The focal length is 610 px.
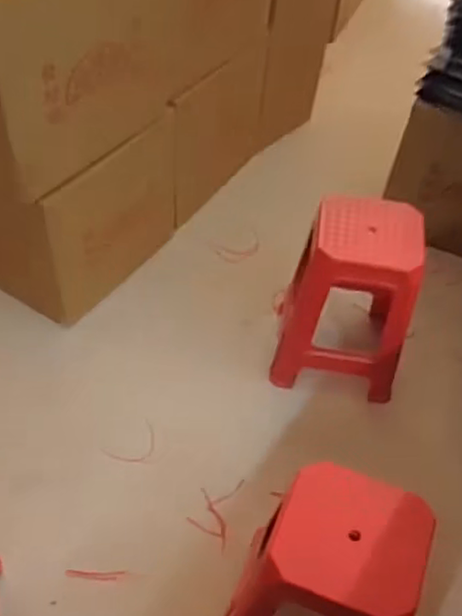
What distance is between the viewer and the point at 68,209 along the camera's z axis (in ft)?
6.216

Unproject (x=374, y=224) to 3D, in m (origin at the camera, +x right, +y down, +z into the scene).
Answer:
(0.394, -0.212, 1.832)

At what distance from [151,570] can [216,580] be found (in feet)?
0.556

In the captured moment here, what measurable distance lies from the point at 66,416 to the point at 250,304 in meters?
0.799

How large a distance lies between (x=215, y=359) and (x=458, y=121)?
1.228 meters

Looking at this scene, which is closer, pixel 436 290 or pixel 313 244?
pixel 313 244

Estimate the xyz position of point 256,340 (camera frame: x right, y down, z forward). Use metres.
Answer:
(0.084, 0.123, 2.157)

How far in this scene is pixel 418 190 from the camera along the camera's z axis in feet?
8.550

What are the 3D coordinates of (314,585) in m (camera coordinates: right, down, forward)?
(0.152, 0.493, 1.021)

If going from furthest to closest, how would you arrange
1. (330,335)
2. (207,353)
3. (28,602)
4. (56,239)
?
1. (330,335)
2. (207,353)
3. (56,239)
4. (28,602)

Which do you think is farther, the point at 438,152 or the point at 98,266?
the point at 438,152

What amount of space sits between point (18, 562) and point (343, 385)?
111.6 cm

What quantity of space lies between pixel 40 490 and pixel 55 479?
5.4cm

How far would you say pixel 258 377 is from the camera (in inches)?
80.54

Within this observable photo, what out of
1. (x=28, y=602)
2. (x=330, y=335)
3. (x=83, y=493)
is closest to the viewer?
(x=28, y=602)

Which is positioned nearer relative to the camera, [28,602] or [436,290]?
[28,602]

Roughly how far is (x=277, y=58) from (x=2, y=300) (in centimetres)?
151.5

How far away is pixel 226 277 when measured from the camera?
235.7cm

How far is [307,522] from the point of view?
43.05 inches

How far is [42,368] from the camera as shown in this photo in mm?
1909

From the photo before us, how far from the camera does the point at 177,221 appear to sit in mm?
2532

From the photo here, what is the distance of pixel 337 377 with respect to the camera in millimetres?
1962

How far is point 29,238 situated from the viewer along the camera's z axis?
6.150 feet
